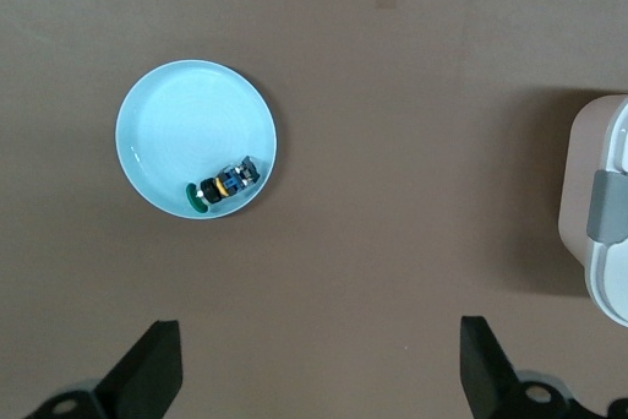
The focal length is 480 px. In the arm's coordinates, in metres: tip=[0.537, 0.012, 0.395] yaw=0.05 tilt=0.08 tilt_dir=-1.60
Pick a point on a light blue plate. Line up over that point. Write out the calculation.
Light blue plate: pixel (191, 119)
Where the gripper would land: (347, 144)
Gap right in the picture ≈ -0.183 m
Gap up in the picture ≈ 0.034 m
Picture right, in the arm's axes = (cos(yaw), sin(yaw)) = (cos(0.05), sin(0.05)) = (0.999, 0.050)
Picture up, in the arm's axes = (-sin(yaw), cos(yaw)) = (-0.050, 0.999)
Move = gap right · picture right + gap up · picture up = -0.183 · (0.999, 0.050) + 0.034 · (-0.050, 0.999) = (-0.185, 0.025) m
New position = tip + move = (0.537, 0.012) + (-0.185, 0.025) = (0.352, 0.037) m
Distance to move = √((-0.185)² + 0.025²) = 0.187 m
Lined up before the move (within 0.02 m)? 0.187 ≥ 0.02, so no
